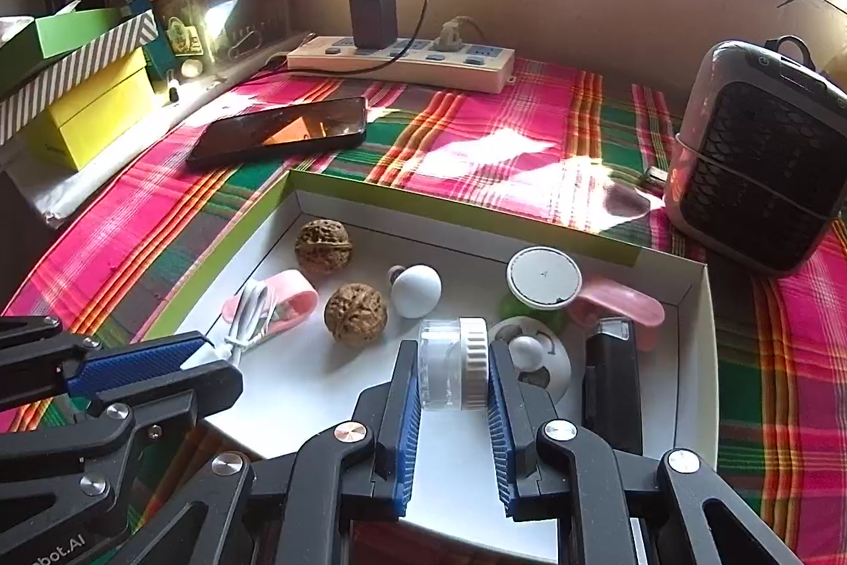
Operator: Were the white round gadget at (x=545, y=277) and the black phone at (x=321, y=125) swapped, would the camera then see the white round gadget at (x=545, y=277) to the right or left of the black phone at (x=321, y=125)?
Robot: left
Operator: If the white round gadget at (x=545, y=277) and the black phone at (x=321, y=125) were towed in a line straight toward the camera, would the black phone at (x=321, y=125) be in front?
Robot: no
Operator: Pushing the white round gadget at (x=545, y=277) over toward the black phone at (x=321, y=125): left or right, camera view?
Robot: left
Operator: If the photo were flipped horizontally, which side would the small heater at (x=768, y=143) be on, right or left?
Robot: left
